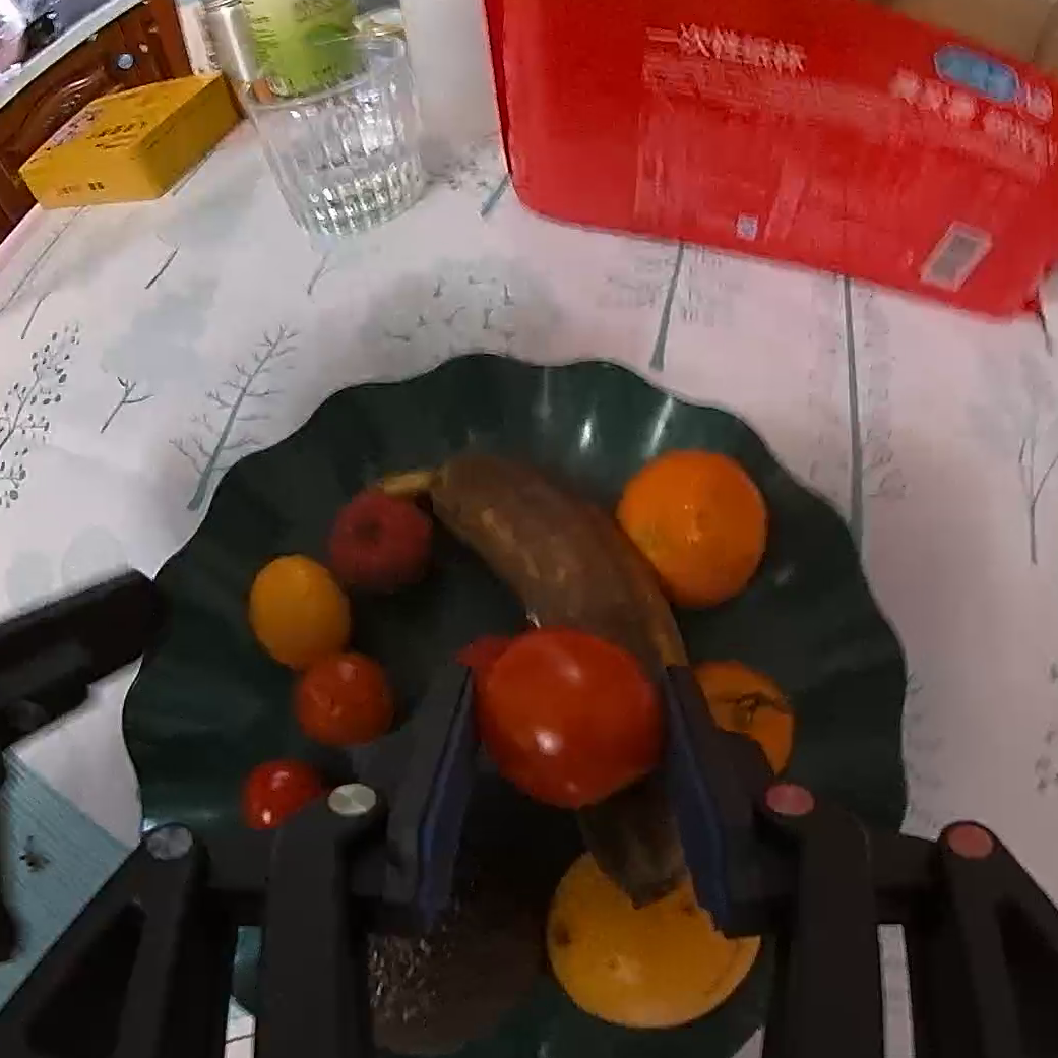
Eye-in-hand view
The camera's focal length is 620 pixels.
**Question:** How far is the dark green leaf-shaped plate at x=209, y=702 away from the banana at x=554, y=547? (in cm)
**Answer:** 12.4

**Question:** how wide would u say the tomato at x=571, y=721 is
(in cm)
**Answer:** 3.1

**Question:** From this vantage point, how far off is the banana at x=554, y=547? (in cm)
**Answer:** 16.4

